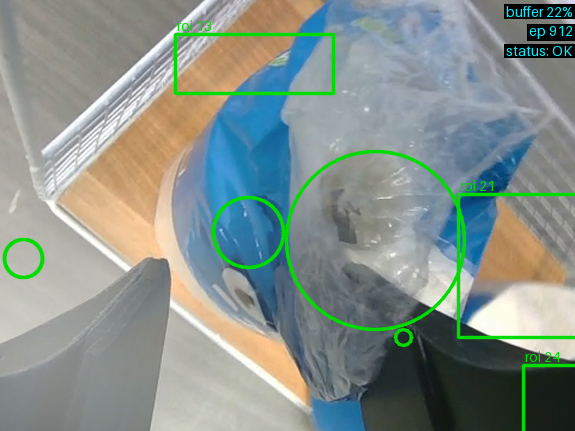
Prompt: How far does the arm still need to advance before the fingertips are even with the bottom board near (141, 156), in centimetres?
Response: 9.4

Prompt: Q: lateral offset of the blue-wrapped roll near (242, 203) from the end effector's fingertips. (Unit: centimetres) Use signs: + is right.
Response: -0.3

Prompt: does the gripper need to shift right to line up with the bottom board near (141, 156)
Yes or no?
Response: no

